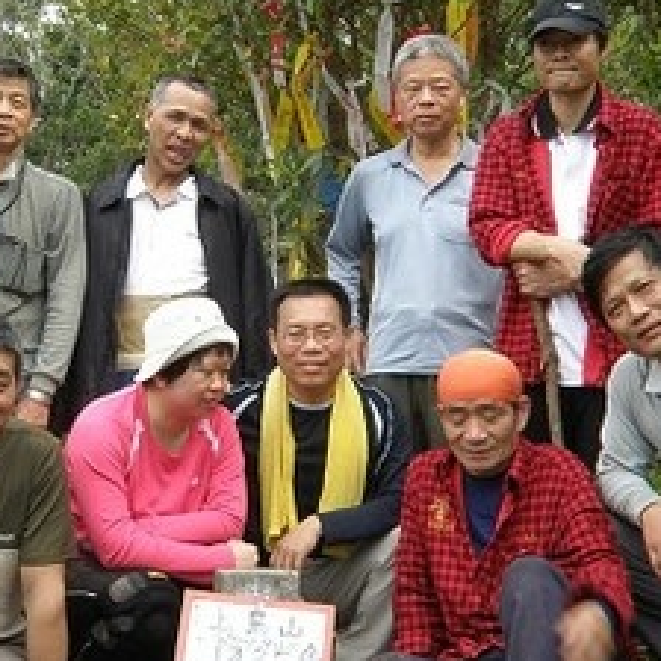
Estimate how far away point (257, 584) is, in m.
4.730
